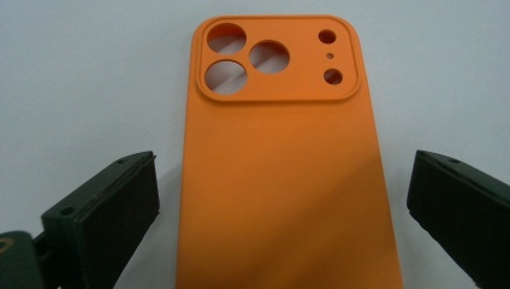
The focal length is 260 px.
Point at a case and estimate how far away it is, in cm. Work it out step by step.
Position in the image: (283, 175)
Opposite edges: (184, 152), (379, 152)
Apparent size = 379 − 184 = 195 px
True size ≈ 7.5 cm
Depth = focal length × true size / apparent size = 260 × 7.5 / 195 = 10.0 cm
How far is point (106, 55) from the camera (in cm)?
12.5
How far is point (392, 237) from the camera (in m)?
0.085
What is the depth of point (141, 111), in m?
0.116
